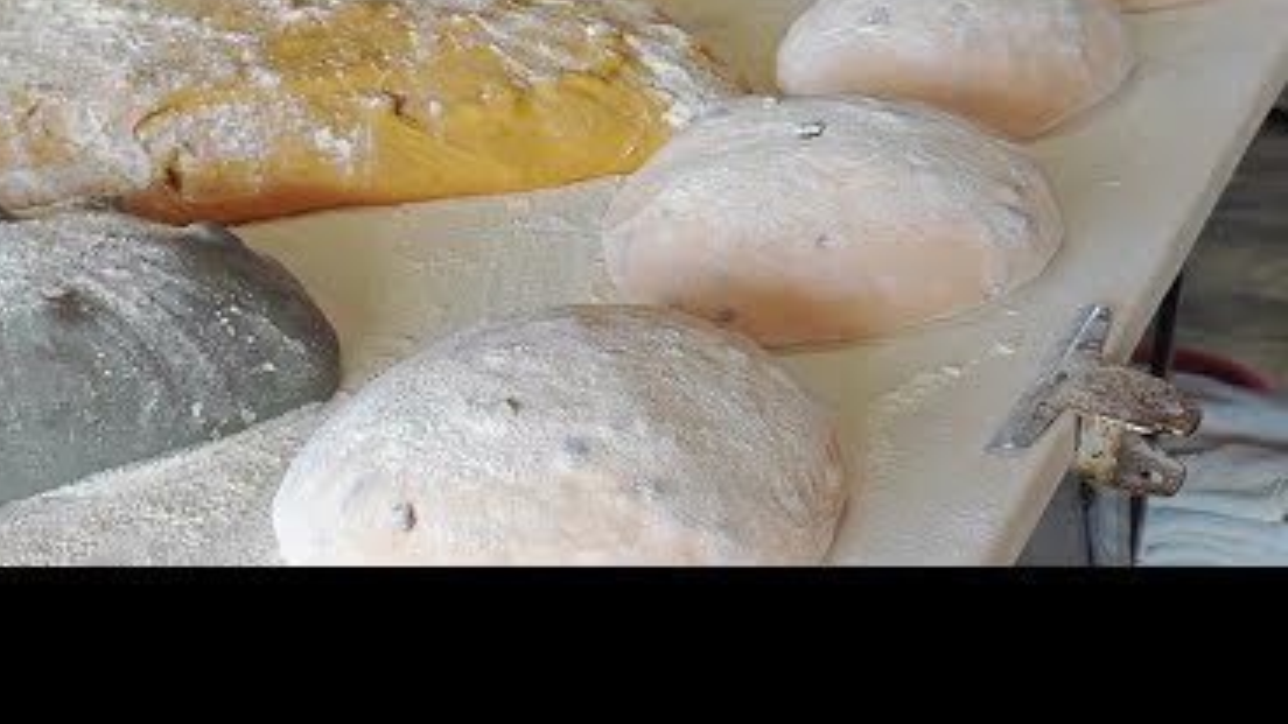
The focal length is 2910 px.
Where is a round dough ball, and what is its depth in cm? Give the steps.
Position in the image: (568, 452)
Opposite edges: (288, 473), (834, 438)
Apparent size = √((834 - 288)² + (473 - 438)²) = 547 px
Actual size ≈ 23.9 cm
Distance from the camera = focal length · actual size / apparent size = 2910 · 23.9 / 547 = 127.1 cm
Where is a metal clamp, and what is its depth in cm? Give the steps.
Position in the image: (1107, 414)
Opposite edges: (1048, 375), (1181, 470)
Apparent size = √((1181 - 1048)² + (470 - 375)²) = 163 px
Actual size ≈ 7.4 cm
Distance from the camera = focal length · actual size / apparent size = 2910 · 7.4 / 163 = 132.1 cm
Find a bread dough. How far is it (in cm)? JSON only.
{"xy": [201, 89], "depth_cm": 157.7}
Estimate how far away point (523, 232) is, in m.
1.52
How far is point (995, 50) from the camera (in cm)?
161.0
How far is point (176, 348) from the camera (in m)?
1.35
